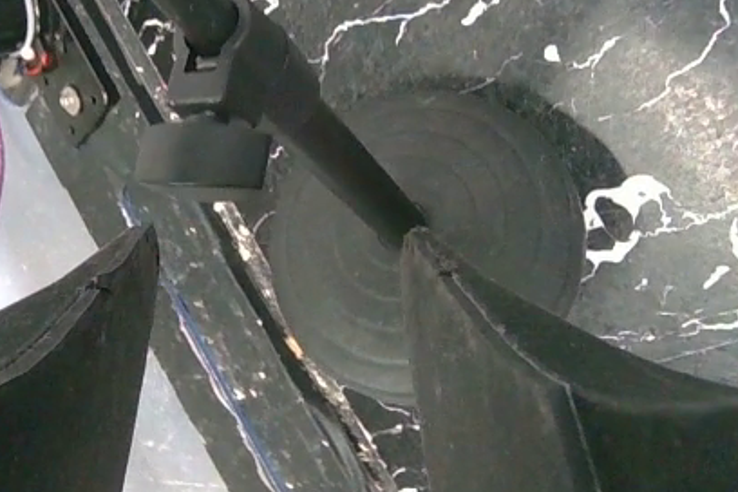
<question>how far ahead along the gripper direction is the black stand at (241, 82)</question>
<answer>approximately 2.2 cm</answer>
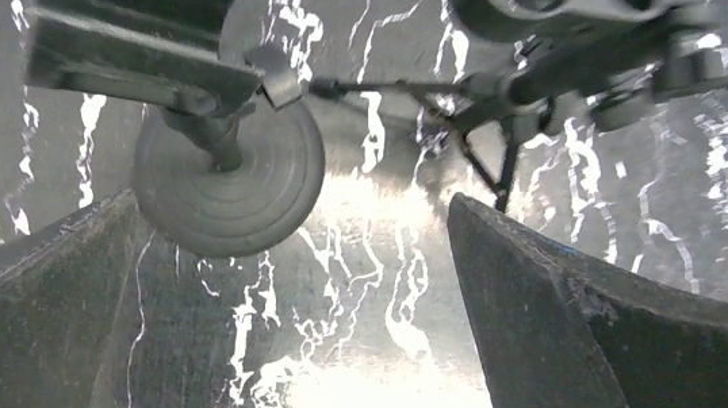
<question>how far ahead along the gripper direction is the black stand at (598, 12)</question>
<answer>approximately 3.5 cm</answer>
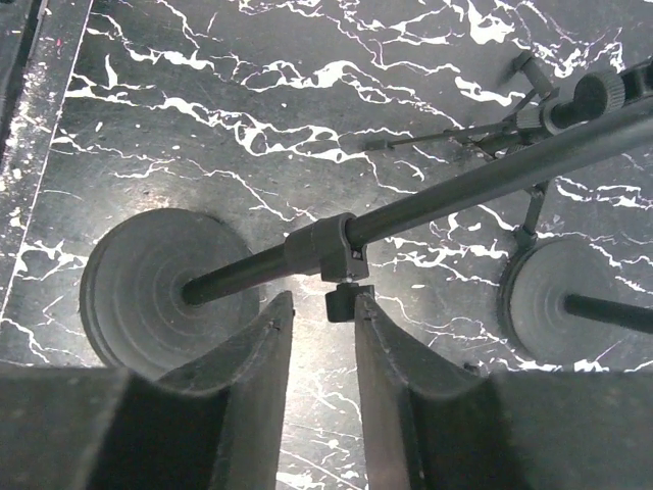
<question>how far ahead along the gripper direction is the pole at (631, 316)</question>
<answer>approximately 5.7 cm</answer>
